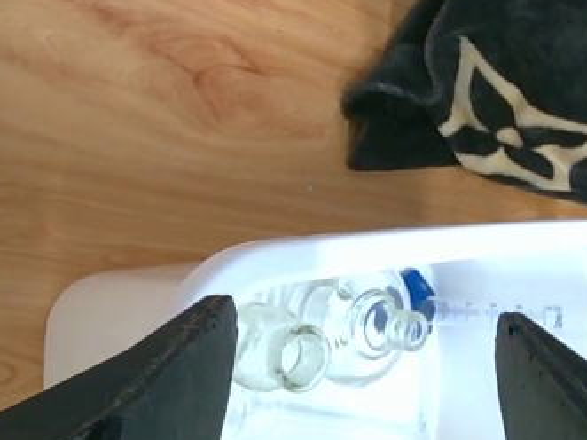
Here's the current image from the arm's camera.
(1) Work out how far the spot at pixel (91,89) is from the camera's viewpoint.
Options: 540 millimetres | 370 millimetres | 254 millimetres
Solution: 370 millimetres
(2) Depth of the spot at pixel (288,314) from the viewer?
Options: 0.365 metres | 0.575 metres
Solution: 0.365 metres
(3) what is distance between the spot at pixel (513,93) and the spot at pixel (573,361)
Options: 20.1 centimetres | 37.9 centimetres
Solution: 37.9 centimetres
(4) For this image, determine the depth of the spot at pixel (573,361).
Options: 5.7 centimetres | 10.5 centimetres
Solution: 10.5 centimetres
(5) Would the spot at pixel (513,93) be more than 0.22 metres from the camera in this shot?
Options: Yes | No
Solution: Yes
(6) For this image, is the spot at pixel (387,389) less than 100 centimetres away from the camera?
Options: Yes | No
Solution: Yes
